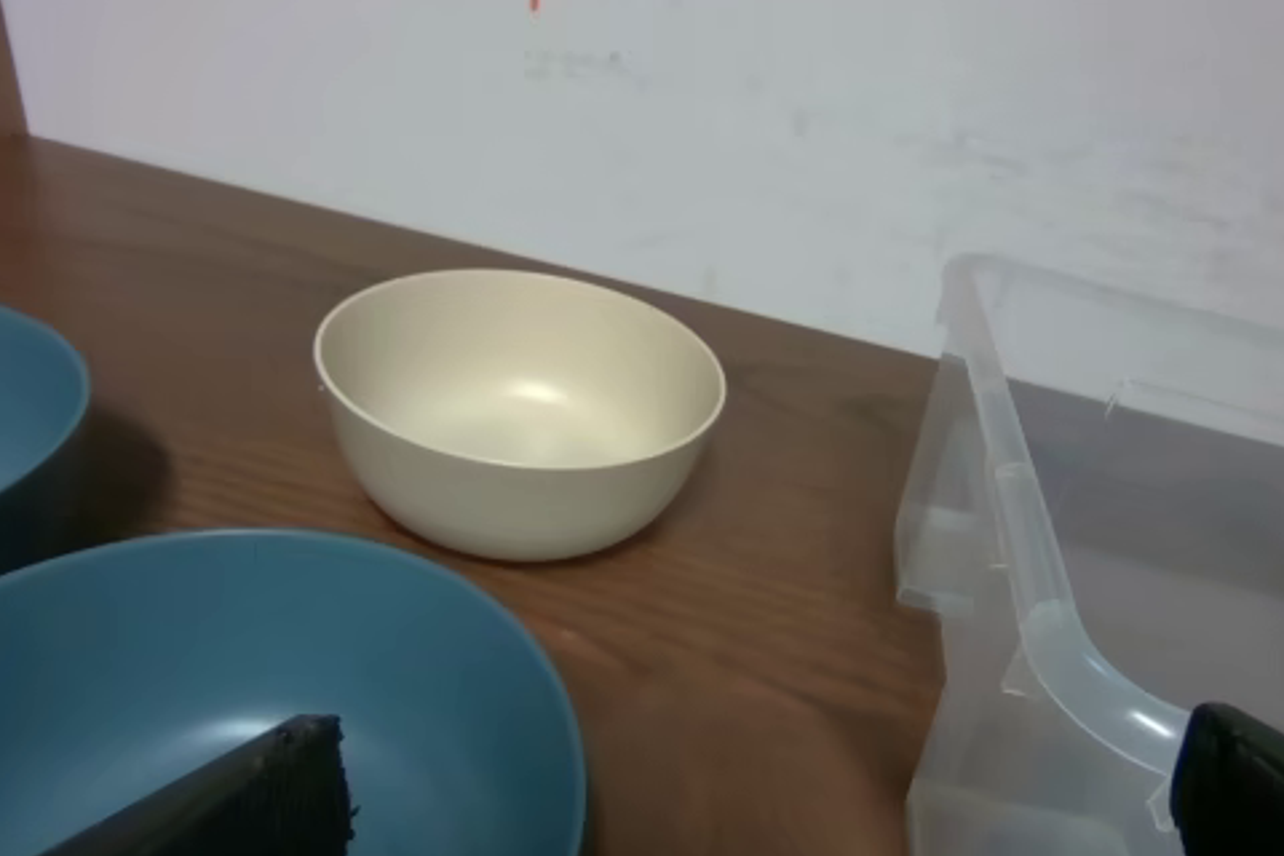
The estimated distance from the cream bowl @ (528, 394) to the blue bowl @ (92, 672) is 23.9 cm.
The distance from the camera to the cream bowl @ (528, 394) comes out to 44.7 cm.
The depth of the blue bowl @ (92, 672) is 23.5 cm.
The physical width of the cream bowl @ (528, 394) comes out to 15.0 cm.
